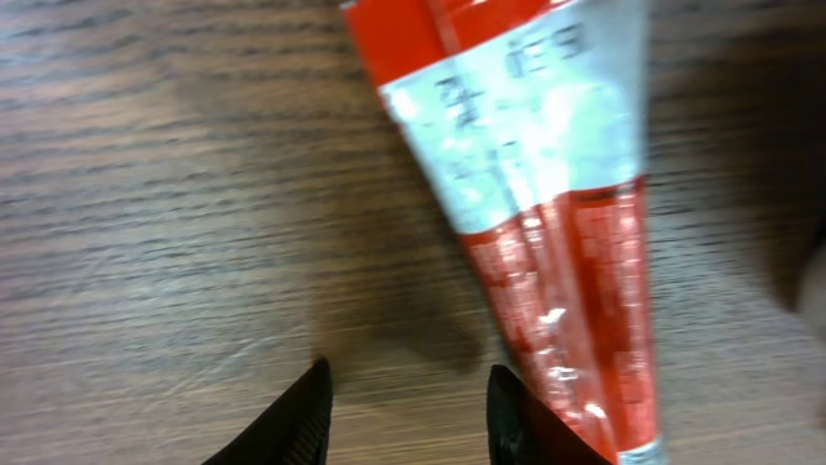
How far must the end effector travel sideways and vertically to aim directly at the packet seen at <509, 82>?
(A) right by 1.5 cm and down by 6.6 cm
(B) right by 1.5 cm and up by 6.6 cm
=> B
